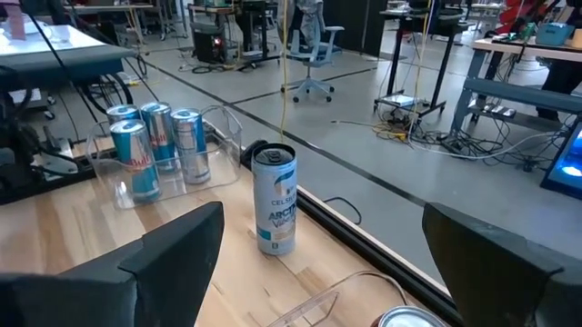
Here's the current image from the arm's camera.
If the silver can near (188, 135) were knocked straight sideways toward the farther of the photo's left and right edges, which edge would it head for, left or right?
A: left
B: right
B
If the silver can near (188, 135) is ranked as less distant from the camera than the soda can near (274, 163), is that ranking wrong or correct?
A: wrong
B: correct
A
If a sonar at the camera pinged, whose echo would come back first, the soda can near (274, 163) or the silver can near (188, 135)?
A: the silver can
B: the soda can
B
